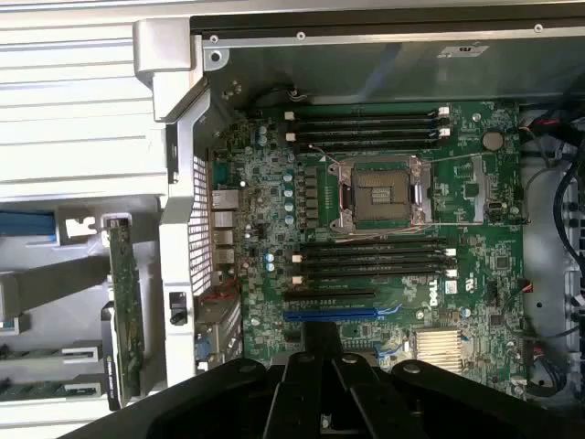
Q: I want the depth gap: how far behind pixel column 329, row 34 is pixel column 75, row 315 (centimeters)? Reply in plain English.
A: By about 14.8 centimeters.
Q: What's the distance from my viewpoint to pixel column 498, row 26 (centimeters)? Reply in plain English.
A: Looks like 22.3 centimeters.
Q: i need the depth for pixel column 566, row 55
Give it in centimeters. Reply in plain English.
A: Close to 25.5 centimeters.
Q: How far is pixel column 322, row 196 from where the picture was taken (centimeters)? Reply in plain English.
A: It's roughly 35.7 centimeters from the lens.
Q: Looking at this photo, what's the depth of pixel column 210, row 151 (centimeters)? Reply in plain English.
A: About 33.4 centimeters.
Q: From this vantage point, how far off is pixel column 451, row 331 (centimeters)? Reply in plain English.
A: About 35.4 centimeters from the camera.
